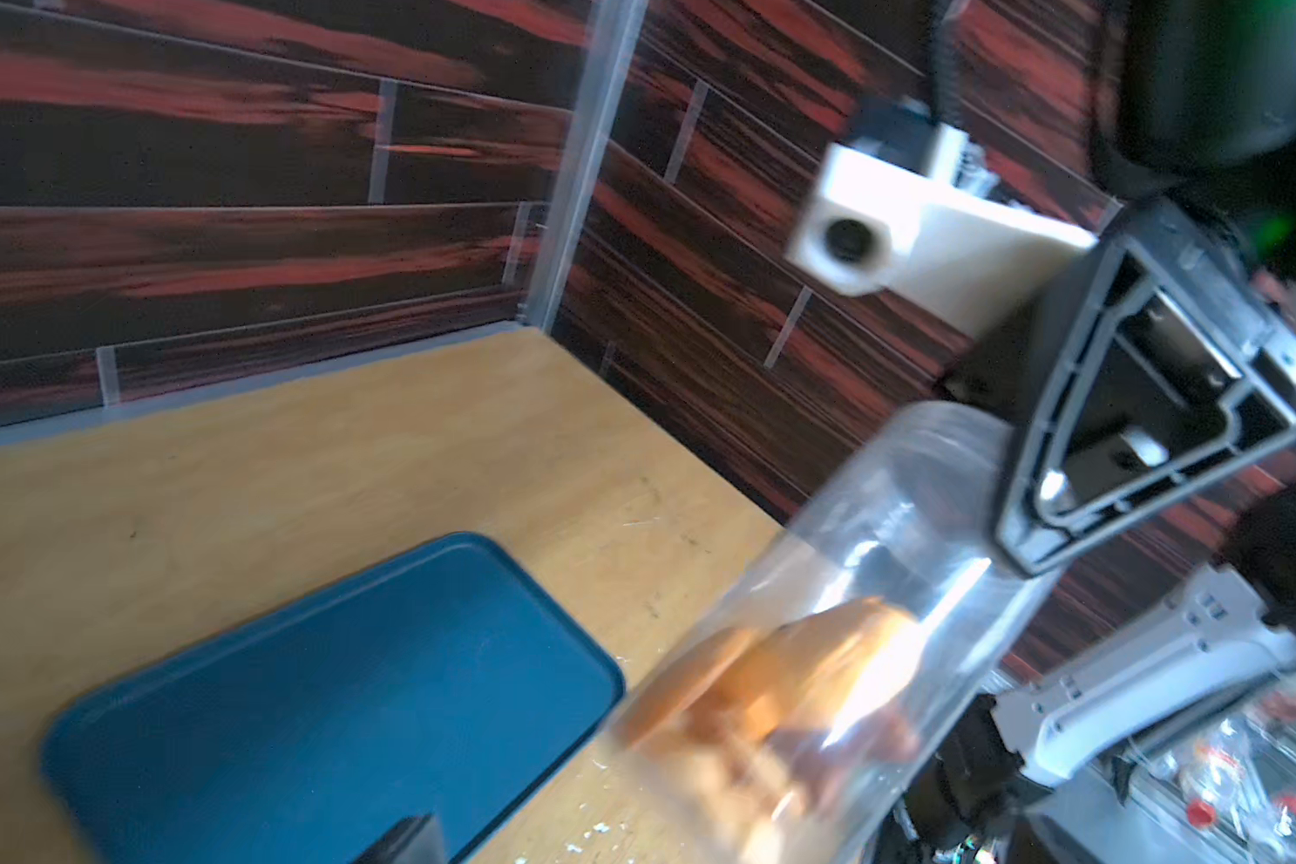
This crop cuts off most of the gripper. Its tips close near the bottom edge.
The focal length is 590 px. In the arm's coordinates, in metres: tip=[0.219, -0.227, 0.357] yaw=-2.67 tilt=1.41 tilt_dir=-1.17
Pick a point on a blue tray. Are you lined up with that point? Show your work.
Blue tray: pixel (412, 695)
Spot straight below the gripper: below the image
Offset right in the image ≈ -0.096 m
Offset up in the image ≈ 0.228 m
Image right, in the arm's axes = (cos(yaw), sin(yaw)) = (cos(-2.67), sin(-2.67)) = (-0.891, -0.454)
Image up, in the arm's axes = (-sin(yaw), cos(yaw)) = (0.454, -0.891)
Move = offset right × image right + offset up × image up = -0.096 × (-0.891, -0.454) + 0.228 × (0.454, -0.891) = (0.189, -0.160) m
New position = tip + move = (0.219, -0.227) + (0.189, -0.160) = (0.408, -0.387) m
Distance to move = √(0.189² + (-0.160)²) = 0.248 m
Lined up (within 0.02 m)? 0.248 ≥ 0.02, so no
